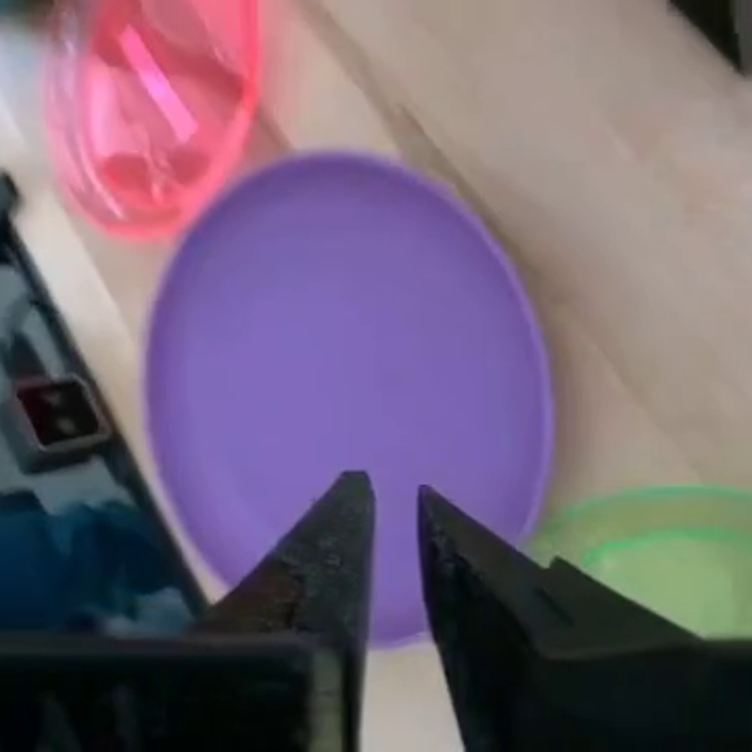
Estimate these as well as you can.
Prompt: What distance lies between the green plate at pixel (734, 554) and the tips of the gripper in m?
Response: About 0.158 meters

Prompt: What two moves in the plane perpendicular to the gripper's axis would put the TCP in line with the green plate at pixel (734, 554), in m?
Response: Right by 0.118 meters, down by 0.068 meters

